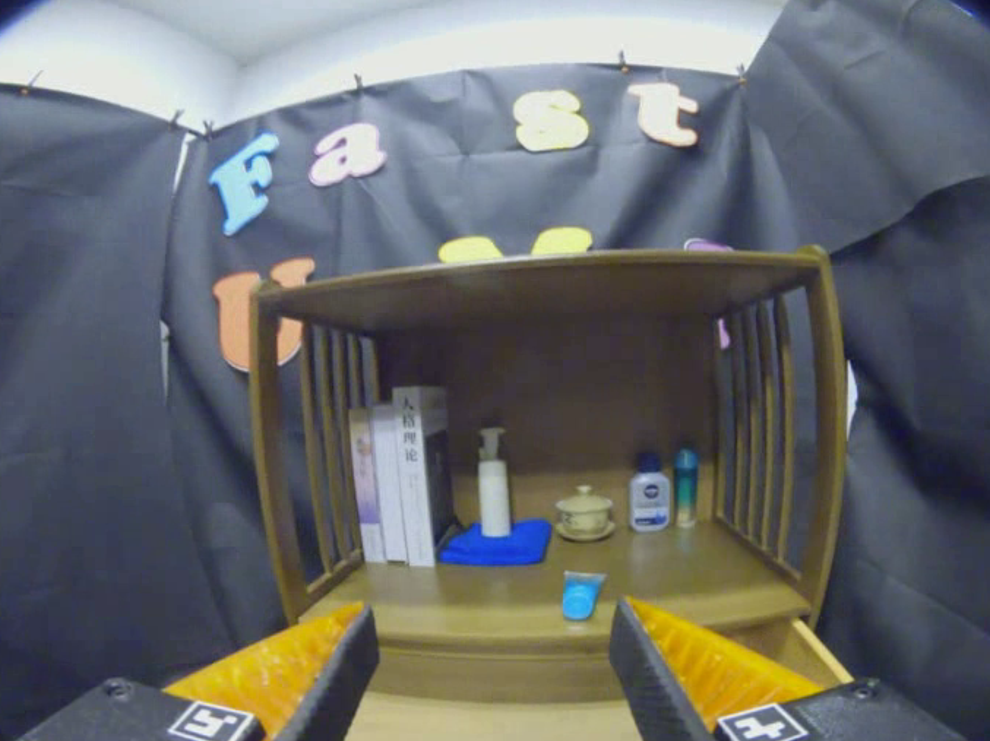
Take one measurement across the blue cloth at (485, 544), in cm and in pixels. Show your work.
True size ≈ 14.7 cm
Opposite edges: (444, 546), (549, 541)
Apparent size = √((549 - 444)² + (546 - 541)²) = 105 px
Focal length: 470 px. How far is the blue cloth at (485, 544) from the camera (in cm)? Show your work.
Depth = focal length · true size / apparent size = 470 · 14.7 / 105 = 65.8 cm
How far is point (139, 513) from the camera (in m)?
0.77
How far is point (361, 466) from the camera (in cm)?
58.5
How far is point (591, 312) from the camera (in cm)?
59.1
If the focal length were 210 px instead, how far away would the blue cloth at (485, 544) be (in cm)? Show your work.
Depth = focal length · true size / apparent size = 210 · 14.7 / 105 = 29.4 cm
